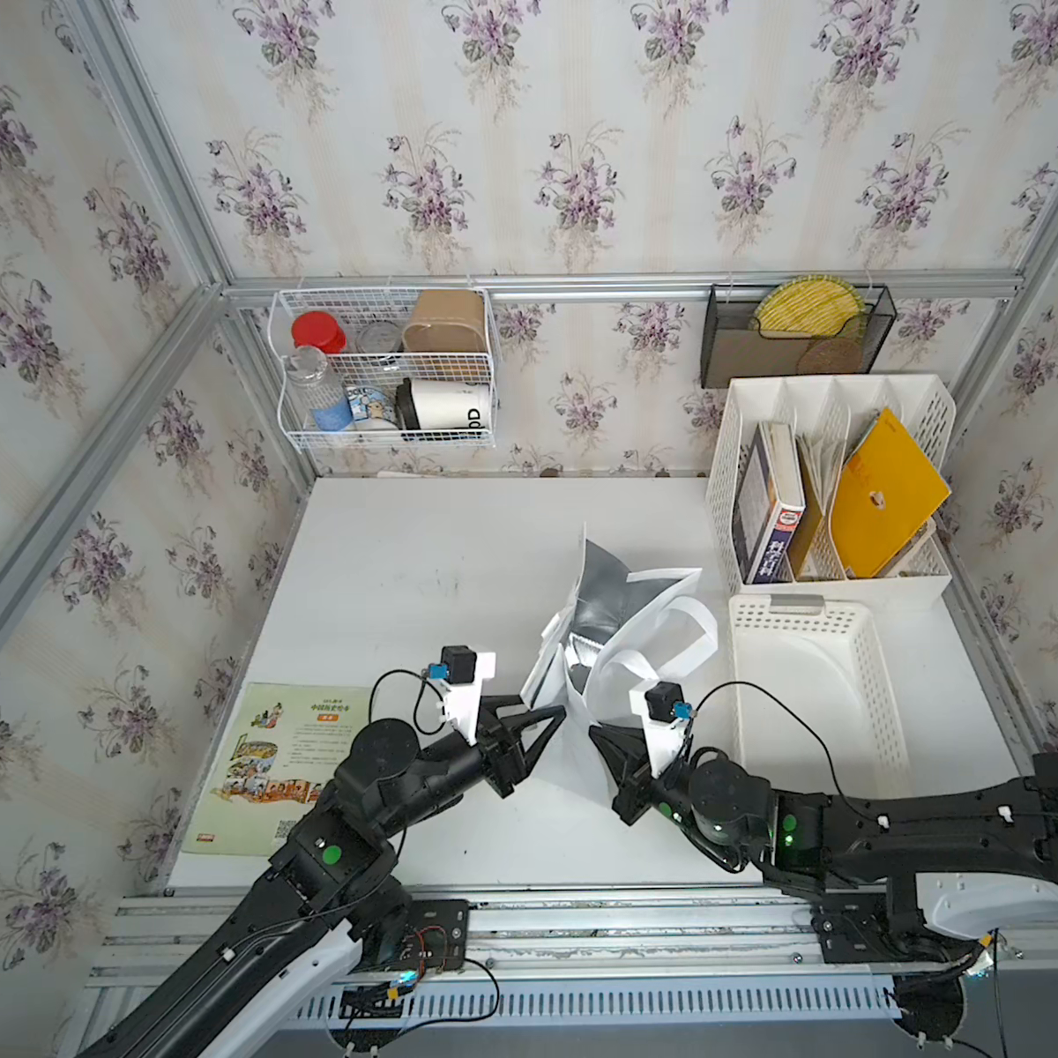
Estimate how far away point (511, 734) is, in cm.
62.5
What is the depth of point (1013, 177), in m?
0.87
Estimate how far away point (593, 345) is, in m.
1.07
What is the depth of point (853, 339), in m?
0.97
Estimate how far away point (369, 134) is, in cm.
83.0
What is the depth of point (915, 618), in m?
1.06
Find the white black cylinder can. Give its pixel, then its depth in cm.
(437, 404), 95.1 cm
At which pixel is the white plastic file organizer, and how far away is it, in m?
(823, 488), 0.894 m
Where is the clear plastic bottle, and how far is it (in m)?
(317, 398), 0.928 m
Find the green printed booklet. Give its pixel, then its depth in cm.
(283, 744), 89.6 cm
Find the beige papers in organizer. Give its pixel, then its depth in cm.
(823, 458), 93.0 cm
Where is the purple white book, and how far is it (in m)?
(765, 520), 0.890 m
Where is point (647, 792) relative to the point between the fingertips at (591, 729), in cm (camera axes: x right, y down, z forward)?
5.8, 4.0, -7.7
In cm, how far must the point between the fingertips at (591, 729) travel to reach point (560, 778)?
15.4
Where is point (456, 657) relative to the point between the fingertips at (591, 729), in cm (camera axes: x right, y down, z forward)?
-13.0, -10.2, -10.7
